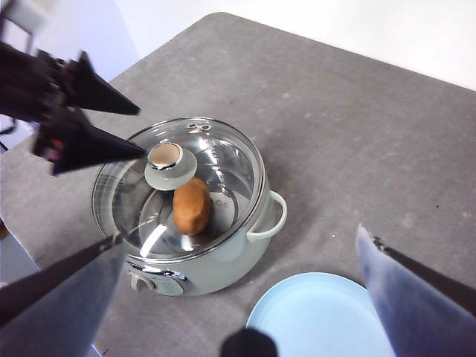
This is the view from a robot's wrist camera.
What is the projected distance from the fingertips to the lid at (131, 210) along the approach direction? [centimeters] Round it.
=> 37 centimeters
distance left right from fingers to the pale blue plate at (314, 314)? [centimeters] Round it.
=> 1 centimeter to the right
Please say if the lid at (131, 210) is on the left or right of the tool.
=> Left
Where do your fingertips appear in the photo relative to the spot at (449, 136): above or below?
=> Below
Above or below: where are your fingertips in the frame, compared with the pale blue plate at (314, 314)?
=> Above
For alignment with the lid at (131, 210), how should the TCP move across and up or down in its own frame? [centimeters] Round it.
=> 18 centimeters to the left, 16 centimeters down
